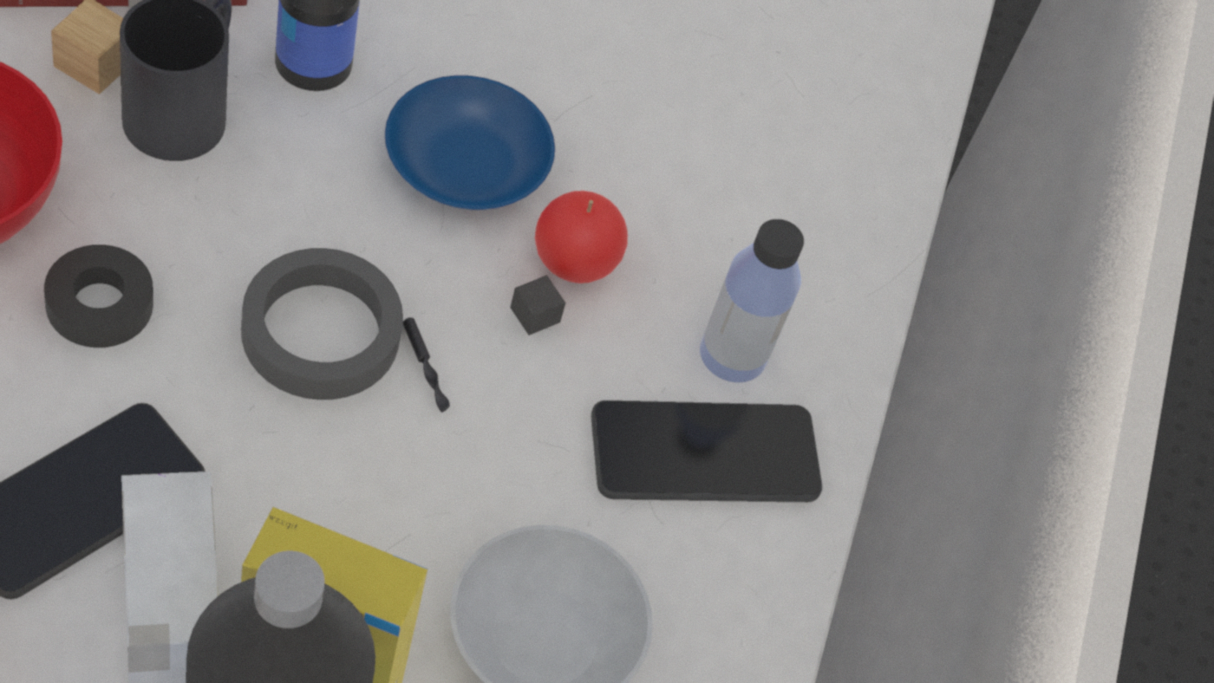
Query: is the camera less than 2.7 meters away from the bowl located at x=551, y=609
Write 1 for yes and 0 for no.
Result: 1
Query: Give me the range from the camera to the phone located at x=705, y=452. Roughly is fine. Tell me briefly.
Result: Looks like 1.3 meters.
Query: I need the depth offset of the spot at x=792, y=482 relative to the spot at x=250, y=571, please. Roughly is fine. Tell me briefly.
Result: Around 0.3 meters deeper.
